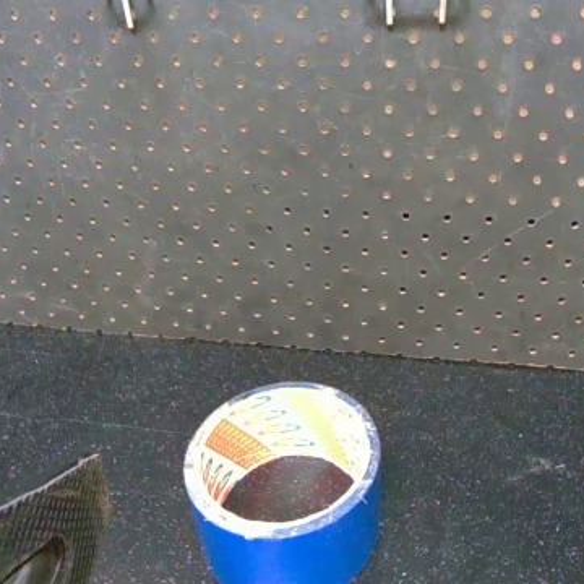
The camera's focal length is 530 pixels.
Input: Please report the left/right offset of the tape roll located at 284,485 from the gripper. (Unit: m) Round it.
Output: Maybe 0.04 m to the left.
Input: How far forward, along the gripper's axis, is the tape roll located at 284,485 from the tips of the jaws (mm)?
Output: 129 mm in the pointing direction.
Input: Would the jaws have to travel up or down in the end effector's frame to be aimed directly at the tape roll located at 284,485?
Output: The gripper should go down.
